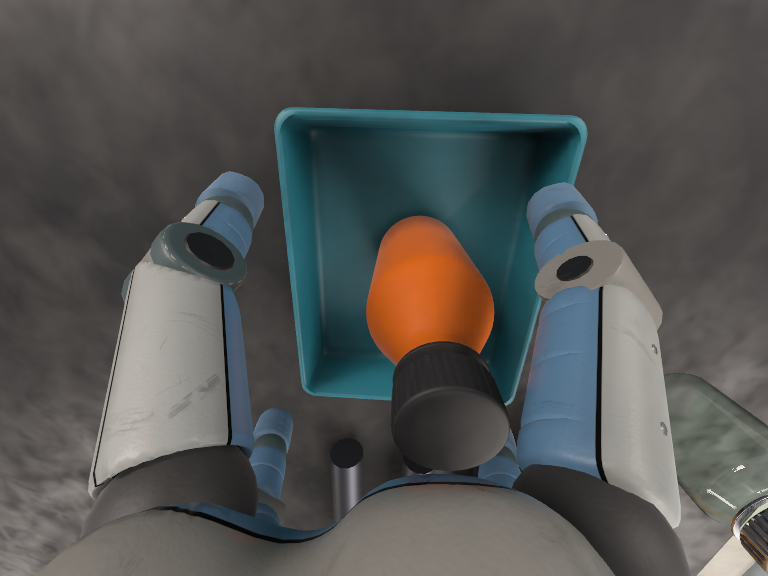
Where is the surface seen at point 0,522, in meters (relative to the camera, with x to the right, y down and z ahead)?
(-0.525, 0.321, 0.401)

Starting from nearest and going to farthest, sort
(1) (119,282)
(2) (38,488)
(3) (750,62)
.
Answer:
(3) (750,62)
(1) (119,282)
(2) (38,488)

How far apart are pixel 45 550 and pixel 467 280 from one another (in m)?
0.72

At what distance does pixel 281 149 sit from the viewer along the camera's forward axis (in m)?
0.15

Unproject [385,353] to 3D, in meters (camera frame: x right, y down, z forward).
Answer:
(0.001, 0.027, 0.119)

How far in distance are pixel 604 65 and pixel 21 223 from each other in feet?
1.35

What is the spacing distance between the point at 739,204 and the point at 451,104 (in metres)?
0.20

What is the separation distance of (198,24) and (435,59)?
0.450ft

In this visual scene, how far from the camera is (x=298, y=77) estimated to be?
0.576ft

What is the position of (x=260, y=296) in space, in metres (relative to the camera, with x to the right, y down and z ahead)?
(-0.100, 0.007, 0.237)

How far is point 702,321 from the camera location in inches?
8.91

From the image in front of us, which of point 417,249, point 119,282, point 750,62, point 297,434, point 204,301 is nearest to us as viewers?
point 204,301

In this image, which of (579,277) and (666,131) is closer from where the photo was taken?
(579,277)

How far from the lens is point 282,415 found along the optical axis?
0.576ft

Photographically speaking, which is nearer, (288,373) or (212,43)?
(212,43)

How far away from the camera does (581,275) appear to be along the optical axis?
7.0cm

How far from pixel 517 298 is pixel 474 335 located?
4.48 inches

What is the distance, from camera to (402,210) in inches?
7.88

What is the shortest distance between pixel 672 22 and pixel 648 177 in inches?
3.12

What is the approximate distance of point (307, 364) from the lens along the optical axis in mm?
207

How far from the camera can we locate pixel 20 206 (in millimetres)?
217

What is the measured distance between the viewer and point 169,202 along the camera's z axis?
8.27 inches

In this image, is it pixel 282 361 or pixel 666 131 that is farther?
pixel 282 361
